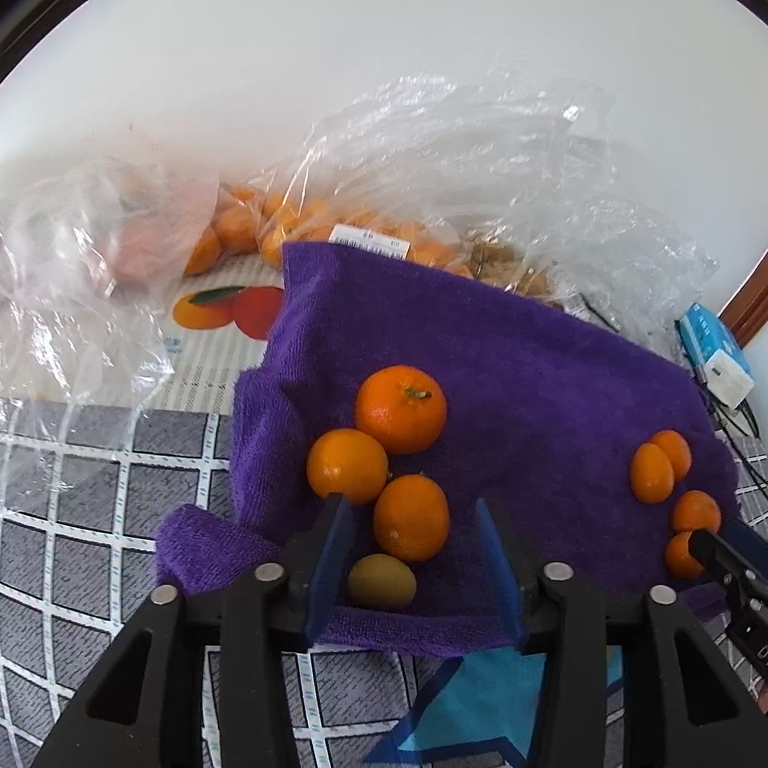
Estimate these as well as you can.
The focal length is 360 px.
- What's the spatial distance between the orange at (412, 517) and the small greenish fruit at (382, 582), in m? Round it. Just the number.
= 0.03
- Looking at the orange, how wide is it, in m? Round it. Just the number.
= 0.03
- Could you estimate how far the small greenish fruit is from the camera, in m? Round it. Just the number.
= 0.12
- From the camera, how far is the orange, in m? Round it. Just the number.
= 0.13
